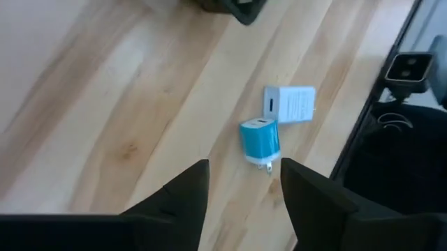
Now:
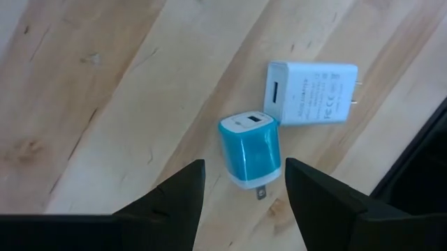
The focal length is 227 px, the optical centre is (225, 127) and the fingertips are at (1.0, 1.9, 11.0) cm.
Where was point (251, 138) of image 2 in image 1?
[264, 131]
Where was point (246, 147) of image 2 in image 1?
[261, 136]
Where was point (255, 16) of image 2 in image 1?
[257, 61]
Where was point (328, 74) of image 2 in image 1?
[300, 92]
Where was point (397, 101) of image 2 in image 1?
[338, 108]
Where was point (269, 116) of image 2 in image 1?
[271, 119]
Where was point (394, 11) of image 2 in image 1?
[328, 55]
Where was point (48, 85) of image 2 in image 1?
[145, 107]
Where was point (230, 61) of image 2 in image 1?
[244, 88]
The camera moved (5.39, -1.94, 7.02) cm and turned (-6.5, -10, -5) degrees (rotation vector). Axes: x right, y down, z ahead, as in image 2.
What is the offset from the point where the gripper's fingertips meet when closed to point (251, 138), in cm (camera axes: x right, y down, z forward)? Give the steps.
Same point in image 1: (264, 131)
Lens distortion: small
Corrected for the turn = (264, 131) rotated by (6.5, 10, 5) degrees = (307, 110)
Parallax in x = 307 - 251 = 56 px
Pixels from centre = 307 - 225 = 82 px
Depth = (focal length · move right - pixels from centre · move ahead) / parallax = (227 · 5.39 - 82 · 7.02) / 56 = (1223.53 - 575.64) / 56 = 647.89 / 56 = 11.6 cm
Right of the camera = (x - centre x) · depth / focal length = (251 - 225) · 11.6 / 227 = 1.3 cm
Down from the camera = (y - centre y) · depth / focal length = (138 - 127) · 11.6 / 227 = 0.6 cm
From the fingertips = (right, down, depth) - fingertips = (1.3, 0.6, 11.6) - (1.0, 1.9, 11.0) = (0.3, -1.3, 0.6) cm
Between the fingers? maybe
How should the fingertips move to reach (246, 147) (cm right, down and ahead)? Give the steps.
Same point in image 1: (261, 136)
Lens distortion: small
Corrected for the turn = (261, 136) rotated by (6.5, 10, 5) degrees = (303, 115)
Parallax in x = 303 - 246 = 57 px
Pixels from centre = 303 - 225 = 78 px
Depth = (focal length · move right - pixels from centre · move ahead) / parallax = (227 · 5.39 - 78 · 7.02) / 57 = (1223.53 - 547.56) / 57 = 675.97 / 57 = 11.9 cm
Right of the camera = (x - centre x) · depth / focal length = (246 - 225) · 11.9 / 227 = 1.1 cm
Down from the camera = (y - centre y) · depth / focal length = (147 - 127) · 11.9 / 227 = 1.0 cm
From the fingertips = (right, down, depth) - fingertips = (1.1, 1.0, 11.9) - (1.0, 1.9, 11.0) = (0.1, -0.9, 0.9) cm
Between the fingers? maybe
